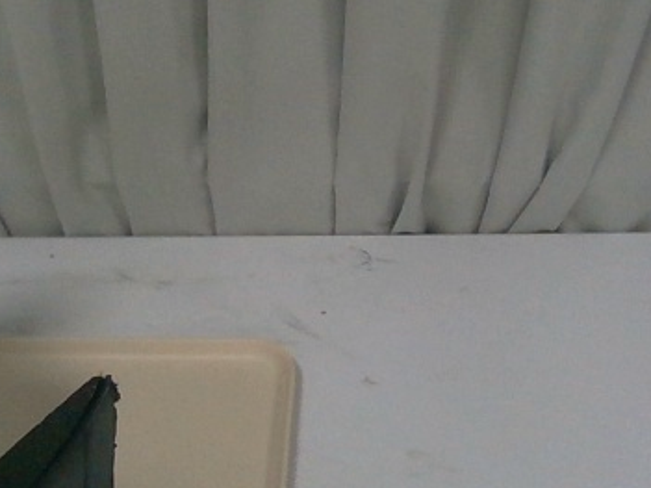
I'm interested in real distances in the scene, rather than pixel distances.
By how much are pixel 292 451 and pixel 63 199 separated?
11.96 inches

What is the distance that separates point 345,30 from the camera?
0.502 m

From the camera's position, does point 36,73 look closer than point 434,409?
No

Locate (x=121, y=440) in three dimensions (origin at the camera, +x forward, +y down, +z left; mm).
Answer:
(437, 115, 119)

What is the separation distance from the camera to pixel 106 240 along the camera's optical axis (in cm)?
63.4

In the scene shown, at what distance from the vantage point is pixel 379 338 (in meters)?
0.519

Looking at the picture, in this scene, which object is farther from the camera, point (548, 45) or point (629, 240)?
point (629, 240)

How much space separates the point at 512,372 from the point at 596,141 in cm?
19.0

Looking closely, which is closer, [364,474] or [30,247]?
[364,474]

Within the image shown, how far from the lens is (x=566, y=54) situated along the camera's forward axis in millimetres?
508

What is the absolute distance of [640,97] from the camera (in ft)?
1.755

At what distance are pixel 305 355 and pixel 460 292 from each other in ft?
0.445

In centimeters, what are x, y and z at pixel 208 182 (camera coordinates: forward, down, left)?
(59.1, -4.9, 9.4)

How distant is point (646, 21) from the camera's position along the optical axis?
0.488 metres

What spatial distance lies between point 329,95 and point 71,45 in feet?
0.608

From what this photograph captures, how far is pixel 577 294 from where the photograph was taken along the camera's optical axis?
1.833ft

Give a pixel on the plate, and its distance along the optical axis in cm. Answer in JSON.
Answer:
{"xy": [199, 449], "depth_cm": 43.0}

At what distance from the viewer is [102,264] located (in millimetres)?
601
